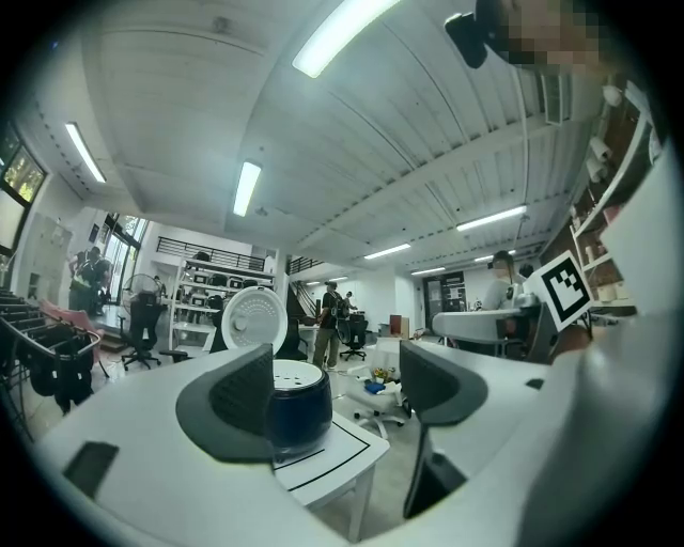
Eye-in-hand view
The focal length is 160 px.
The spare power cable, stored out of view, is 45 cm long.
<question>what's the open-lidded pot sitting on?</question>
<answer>It's sitting on a white table.</answer>
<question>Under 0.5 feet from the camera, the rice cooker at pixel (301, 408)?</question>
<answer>no</answer>
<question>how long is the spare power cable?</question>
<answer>The spare power cable is 45 cm long.</answer>
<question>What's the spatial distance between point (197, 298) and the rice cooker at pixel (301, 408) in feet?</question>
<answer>10.7 feet</answer>
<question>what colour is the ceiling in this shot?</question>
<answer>white</answer>
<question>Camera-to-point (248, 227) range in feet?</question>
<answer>10.9 feet</answer>
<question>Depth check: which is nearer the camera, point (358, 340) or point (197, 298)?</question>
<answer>point (197, 298)</answer>
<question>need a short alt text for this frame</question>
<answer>Fisheye wrist-camera view of a busy workshop, with an open-lidded pot between the gripper jaws.</answer>
